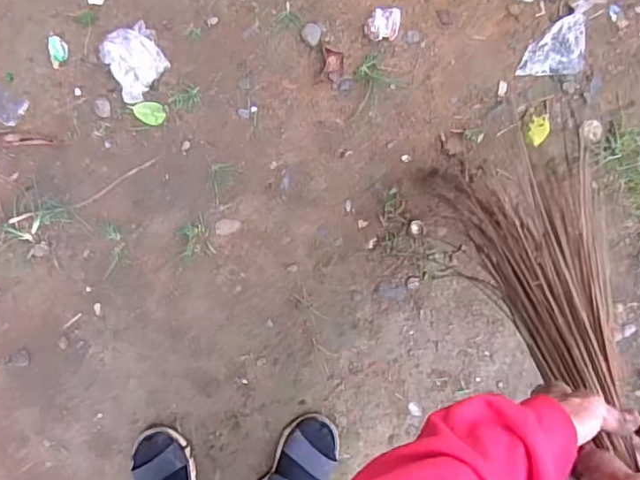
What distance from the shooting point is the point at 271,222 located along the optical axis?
930mm

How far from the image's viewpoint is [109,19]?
0.918 m

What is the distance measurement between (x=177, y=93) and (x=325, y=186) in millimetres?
303

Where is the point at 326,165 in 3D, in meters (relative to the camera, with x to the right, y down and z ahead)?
(0.011, -0.127, 0.928)

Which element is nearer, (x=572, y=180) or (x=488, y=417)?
(x=488, y=417)

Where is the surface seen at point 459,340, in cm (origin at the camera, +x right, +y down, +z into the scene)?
(24.4, 17.7, 95.1)

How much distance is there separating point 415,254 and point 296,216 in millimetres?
215

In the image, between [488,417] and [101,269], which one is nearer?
[488,417]

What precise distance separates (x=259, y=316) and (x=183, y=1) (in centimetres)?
56.0

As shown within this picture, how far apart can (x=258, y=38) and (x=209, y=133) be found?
18.3 cm

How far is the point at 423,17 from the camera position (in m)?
0.933

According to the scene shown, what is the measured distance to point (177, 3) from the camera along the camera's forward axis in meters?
0.928

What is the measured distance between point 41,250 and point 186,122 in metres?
0.336

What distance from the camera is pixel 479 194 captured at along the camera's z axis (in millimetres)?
947

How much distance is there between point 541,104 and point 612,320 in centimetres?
39.4

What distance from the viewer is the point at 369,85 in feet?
3.056

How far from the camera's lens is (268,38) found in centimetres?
93.0

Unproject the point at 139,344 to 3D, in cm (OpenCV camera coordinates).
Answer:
(-31.4, 18.1, 91.1)

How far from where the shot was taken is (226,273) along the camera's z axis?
36.28 inches

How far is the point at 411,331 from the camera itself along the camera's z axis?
0.942 m
